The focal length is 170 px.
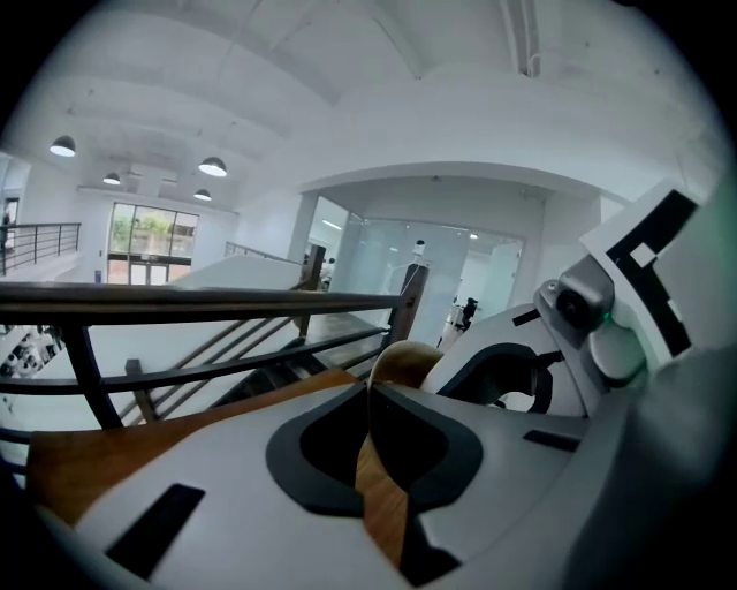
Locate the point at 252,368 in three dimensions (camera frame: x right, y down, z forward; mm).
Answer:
(-363, 227, 474)

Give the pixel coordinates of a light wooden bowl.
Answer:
(407, 360)

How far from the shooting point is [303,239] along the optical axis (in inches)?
119.20

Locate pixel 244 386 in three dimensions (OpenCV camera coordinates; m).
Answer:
(-1.513, 1.115, 1.758)

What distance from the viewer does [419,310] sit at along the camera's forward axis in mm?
3322

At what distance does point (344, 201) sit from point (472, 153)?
114.42 inches

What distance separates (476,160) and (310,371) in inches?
103.42

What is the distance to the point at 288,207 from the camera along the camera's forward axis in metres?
2.96

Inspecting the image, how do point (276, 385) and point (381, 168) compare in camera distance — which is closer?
point (381, 168)

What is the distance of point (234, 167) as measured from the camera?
142.72 inches

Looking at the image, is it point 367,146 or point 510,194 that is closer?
point 367,146

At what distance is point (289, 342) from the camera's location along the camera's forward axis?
7.272 ft

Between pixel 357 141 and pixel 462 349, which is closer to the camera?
pixel 462 349

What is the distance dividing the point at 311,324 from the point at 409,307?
7.117ft

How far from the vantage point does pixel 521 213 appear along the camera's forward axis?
2116 mm

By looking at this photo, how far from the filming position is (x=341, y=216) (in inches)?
160.12

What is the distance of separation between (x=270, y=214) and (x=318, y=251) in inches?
93.84

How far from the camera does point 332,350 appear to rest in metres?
2.33
